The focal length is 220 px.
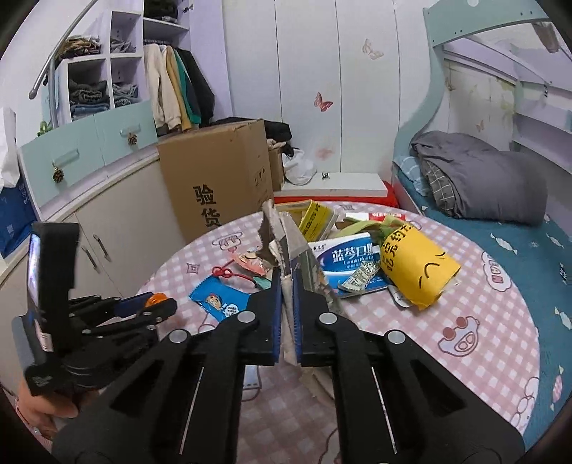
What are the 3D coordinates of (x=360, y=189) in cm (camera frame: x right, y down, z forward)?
(42.4, -17.5, 122.6)

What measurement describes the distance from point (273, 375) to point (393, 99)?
1539 mm

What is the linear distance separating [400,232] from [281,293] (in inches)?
7.20

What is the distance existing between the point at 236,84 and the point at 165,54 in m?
0.572

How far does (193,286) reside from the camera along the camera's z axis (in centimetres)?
27.4

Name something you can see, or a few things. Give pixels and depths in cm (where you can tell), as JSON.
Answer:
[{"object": "blue-white medicine box", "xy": [349, 261], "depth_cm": 27.5}, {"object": "cap", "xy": [157, 299]}, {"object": "bed", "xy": [483, 186]}, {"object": "yellow paper roll", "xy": [418, 271], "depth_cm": 19.1}]

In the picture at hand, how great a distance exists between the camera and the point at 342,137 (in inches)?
54.42

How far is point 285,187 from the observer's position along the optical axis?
134.1 centimetres

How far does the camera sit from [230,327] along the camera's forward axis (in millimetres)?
72

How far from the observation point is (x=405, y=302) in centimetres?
21.3

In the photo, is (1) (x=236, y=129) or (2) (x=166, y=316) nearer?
(2) (x=166, y=316)

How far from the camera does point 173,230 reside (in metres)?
1.057

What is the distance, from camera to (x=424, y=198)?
3.229 feet

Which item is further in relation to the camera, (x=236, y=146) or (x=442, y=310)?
(x=236, y=146)

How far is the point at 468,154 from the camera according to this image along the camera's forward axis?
33.85 inches

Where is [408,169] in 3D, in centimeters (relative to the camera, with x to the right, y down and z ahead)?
(75.8, -31.9, 121.0)

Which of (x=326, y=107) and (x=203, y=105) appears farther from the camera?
(x=326, y=107)

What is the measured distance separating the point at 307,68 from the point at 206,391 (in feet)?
5.013
